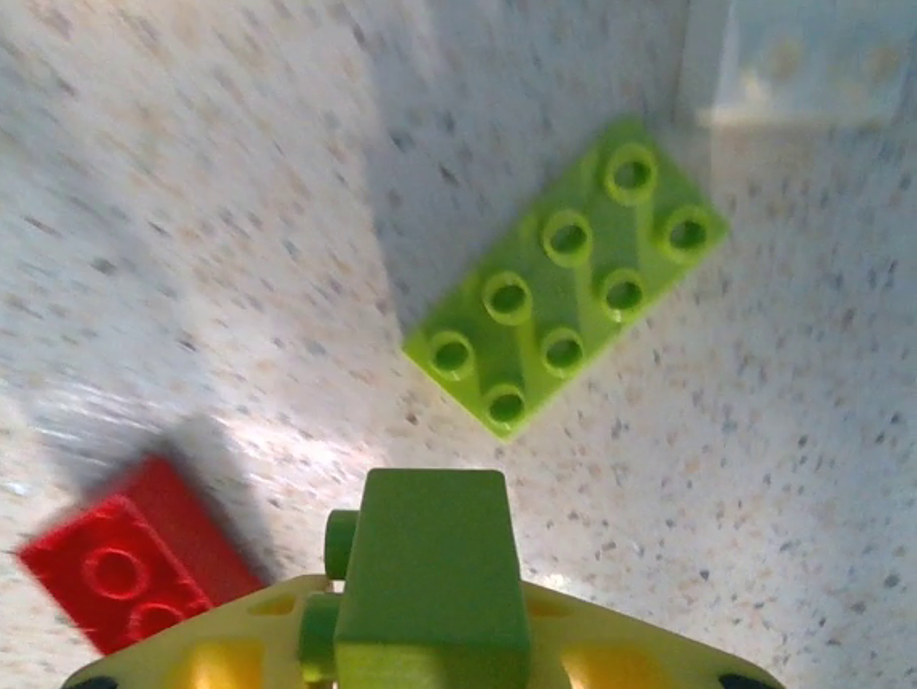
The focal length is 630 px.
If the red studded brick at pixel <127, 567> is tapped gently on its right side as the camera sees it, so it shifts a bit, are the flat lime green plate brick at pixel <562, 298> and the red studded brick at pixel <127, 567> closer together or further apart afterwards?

further apart

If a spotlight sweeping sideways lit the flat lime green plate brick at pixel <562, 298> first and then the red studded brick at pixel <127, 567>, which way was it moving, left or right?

left

